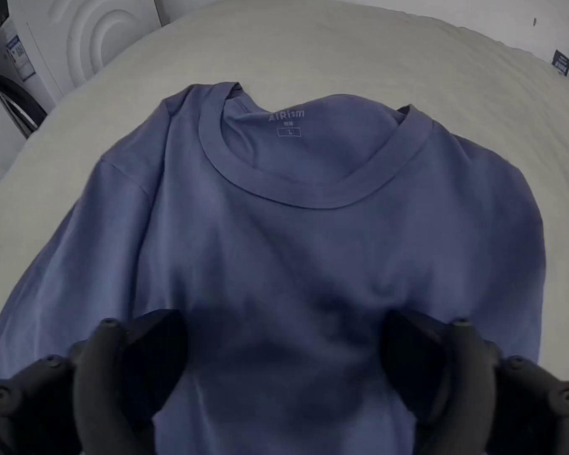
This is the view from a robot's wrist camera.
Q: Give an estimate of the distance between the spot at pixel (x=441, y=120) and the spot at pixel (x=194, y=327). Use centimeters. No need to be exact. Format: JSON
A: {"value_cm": 29}
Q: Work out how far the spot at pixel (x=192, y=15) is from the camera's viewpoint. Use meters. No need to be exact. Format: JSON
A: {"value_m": 0.47}
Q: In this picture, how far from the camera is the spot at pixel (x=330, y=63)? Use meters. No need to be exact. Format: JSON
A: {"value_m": 0.25}
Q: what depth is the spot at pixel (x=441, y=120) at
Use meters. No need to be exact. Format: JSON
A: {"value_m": 0.20}
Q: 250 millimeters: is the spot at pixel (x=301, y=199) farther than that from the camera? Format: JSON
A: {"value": false}
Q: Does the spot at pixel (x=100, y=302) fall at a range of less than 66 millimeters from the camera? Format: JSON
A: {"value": false}
